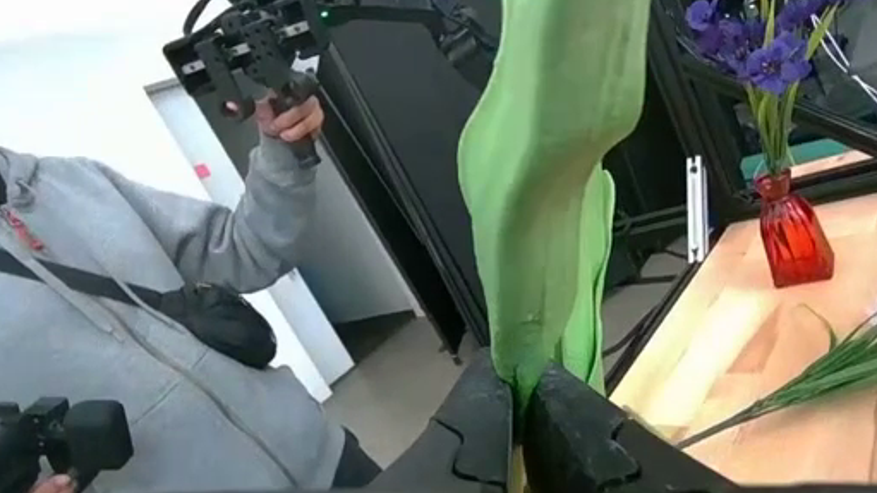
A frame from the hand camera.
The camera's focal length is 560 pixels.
Q: Suppose the image is cut down the middle and the two halves trade places. Would the red vase then sit in the left-hand half? Return JSON.
A: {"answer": "yes"}
Q: Is the red vase closer to the image's right edge than to its left edge? Return JSON.
A: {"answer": "yes"}
